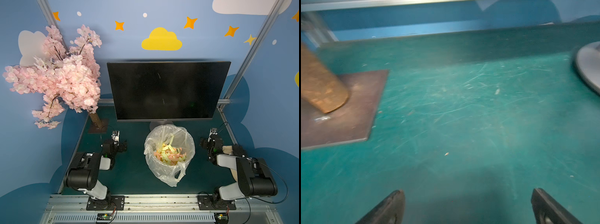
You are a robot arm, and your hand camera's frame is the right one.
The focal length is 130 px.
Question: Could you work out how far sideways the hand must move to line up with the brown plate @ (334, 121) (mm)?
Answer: left by 185 millimetres

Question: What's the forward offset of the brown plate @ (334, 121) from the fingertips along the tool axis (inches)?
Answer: about 3.8 inches

